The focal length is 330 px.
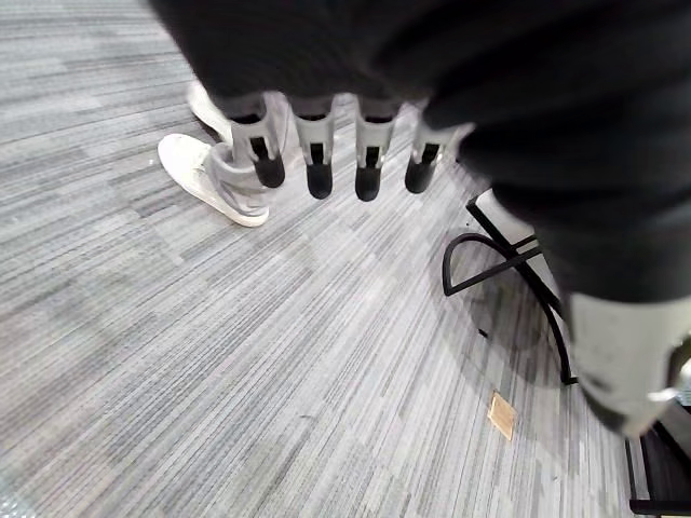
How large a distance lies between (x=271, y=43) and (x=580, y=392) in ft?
4.88

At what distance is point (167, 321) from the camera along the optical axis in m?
0.52

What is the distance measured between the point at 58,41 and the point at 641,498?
80.80 inches

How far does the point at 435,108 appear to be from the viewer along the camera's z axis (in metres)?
0.07

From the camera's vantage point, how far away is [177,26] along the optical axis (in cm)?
6.6

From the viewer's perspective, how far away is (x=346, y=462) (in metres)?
0.57

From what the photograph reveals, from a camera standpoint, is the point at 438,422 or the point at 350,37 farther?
the point at 438,422

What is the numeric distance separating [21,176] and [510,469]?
3.744ft

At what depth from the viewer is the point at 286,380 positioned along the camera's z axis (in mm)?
576

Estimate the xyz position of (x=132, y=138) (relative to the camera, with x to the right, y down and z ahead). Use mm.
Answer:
(-423, -248, 623)

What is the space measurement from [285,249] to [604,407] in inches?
24.82

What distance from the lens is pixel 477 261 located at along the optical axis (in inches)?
46.31

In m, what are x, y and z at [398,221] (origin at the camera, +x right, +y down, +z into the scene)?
(0.136, -0.145, 1.000)

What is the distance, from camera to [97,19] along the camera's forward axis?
693 mm

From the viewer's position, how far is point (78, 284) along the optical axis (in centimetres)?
47.4

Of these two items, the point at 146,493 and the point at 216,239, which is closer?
the point at 146,493

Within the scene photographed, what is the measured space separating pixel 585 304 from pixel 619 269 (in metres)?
0.02

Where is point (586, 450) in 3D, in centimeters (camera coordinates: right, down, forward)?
(73.6, 57.5, 103.5)

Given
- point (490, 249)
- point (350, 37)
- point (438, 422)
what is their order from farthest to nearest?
point (490, 249)
point (438, 422)
point (350, 37)

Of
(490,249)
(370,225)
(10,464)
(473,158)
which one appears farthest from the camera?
(490,249)

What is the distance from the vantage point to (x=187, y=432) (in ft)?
1.52

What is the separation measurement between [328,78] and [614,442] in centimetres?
159.1

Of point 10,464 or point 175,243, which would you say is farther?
point 175,243
